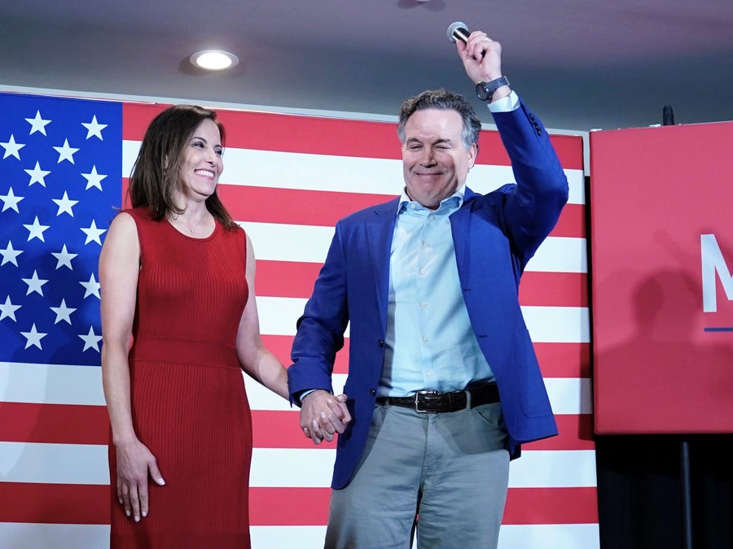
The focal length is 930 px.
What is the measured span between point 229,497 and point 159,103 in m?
2.12

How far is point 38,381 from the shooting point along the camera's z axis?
11.7 feet

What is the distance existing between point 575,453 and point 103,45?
2.61 m

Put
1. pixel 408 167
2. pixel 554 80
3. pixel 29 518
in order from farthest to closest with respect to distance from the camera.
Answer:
pixel 554 80 → pixel 29 518 → pixel 408 167

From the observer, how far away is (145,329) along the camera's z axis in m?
2.20

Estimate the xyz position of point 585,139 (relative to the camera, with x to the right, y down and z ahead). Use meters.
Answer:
(1.11, -0.68, 4.67)

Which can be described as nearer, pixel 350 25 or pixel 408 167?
pixel 408 167

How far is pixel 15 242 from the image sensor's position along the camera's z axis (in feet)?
11.8

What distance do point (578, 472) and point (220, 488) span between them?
2.14m

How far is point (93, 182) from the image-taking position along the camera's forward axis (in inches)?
145

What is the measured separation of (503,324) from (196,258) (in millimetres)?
797

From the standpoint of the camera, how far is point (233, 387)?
225 centimetres

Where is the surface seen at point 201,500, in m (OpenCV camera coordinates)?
(-0.38, 0.52, 2.14)

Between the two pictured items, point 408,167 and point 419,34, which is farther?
point 419,34

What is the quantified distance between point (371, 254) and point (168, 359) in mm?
549

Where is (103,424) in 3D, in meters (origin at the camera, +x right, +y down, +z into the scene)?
(-1.01, 0.58, 3.59)

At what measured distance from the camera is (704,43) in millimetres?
3783

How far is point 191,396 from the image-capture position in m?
2.17

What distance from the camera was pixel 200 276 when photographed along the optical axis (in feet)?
7.38

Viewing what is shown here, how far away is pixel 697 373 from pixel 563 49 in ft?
4.68

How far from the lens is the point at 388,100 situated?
4464 mm

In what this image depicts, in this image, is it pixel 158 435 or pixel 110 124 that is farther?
pixel 110 124

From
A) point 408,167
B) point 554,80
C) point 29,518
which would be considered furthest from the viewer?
point 554,80
